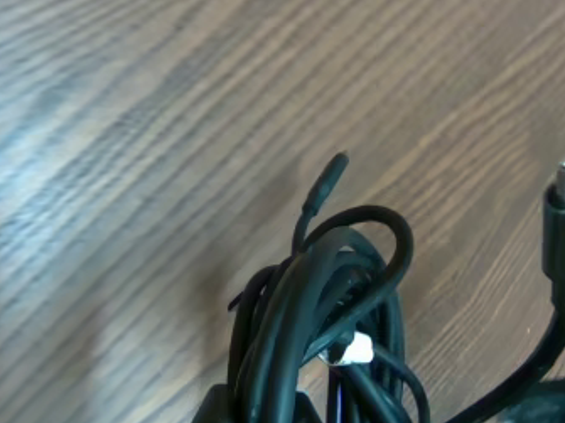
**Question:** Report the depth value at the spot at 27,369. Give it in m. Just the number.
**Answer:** 0.194

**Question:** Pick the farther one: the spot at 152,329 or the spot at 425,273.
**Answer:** spot at 425,273

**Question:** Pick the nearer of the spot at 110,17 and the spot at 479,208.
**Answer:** spot at 110,17

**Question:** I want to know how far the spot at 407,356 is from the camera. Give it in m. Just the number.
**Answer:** 0.287

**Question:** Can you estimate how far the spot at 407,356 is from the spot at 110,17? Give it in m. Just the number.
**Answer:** 0.215

